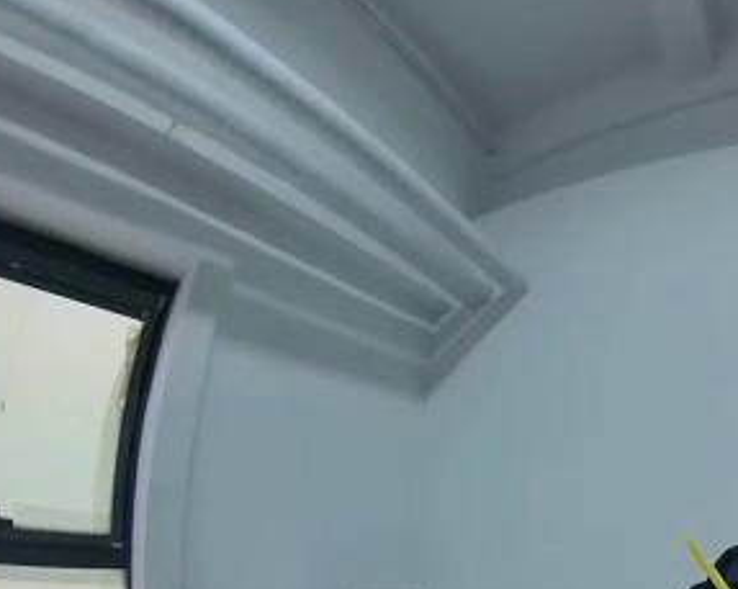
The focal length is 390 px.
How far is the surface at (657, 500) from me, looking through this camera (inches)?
I'd say 29.6 in.
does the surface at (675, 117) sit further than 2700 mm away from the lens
no
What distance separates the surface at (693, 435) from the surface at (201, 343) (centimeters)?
I get 145.4 cm.
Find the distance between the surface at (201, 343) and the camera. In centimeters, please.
Roughly 122.7 cm.
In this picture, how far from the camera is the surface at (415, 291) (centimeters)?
Looks like 176.1 cm.
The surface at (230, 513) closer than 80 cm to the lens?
no
